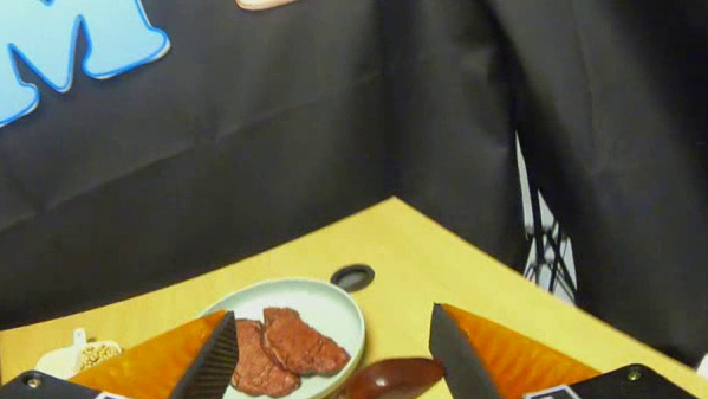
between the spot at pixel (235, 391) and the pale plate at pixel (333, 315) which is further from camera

the pale plate at pixel (333, 315)

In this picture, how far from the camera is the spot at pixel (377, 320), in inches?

Estimated at 14.5 inches.

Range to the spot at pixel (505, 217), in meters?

Close to 0.712 meters.

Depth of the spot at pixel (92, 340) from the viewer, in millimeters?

Close to 390 millimeters.

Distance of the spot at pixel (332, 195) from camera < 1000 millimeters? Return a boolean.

True

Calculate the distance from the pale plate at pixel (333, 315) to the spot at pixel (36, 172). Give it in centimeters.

I'd say 51.6 centimeters.

